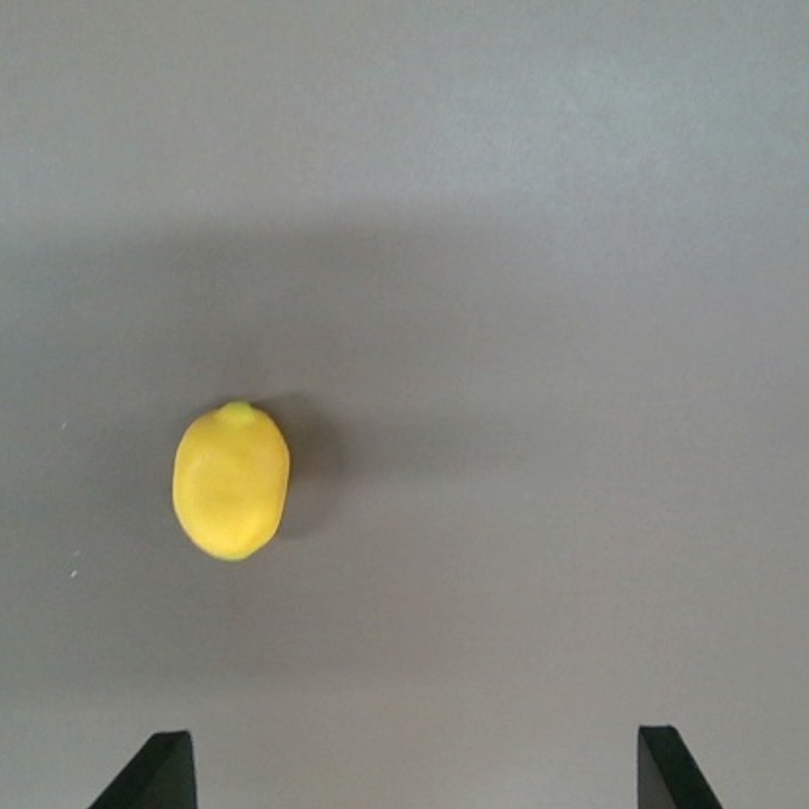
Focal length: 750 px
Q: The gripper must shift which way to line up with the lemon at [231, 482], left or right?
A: left
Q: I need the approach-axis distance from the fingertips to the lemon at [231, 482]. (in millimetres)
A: 243 mm
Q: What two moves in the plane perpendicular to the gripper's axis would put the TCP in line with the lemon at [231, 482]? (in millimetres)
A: left by 112 mm, then up by 25 mm
